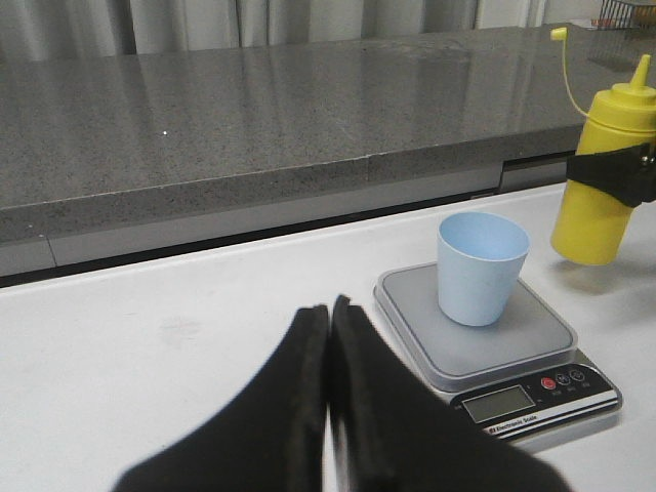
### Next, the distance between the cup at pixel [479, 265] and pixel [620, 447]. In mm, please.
From the cup at pixel [479, 265] to pixel [620, 447] it is 174 millimeters.

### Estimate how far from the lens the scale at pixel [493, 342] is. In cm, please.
The scale at pixel [493, 342] lies at roughly 43.7 centimeters from the camera.

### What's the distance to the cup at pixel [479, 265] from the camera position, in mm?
The camera is separated from the cup at pixel [479, 265] by 412 millimeters.

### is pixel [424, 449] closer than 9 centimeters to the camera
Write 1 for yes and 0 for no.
1

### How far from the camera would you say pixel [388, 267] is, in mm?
The distance between the lens and pixel [388, 267] is 587 millimeters.

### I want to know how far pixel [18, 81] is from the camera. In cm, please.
In this image, the depth of pixel [18, 81] is roughly 88.3 centimeters.

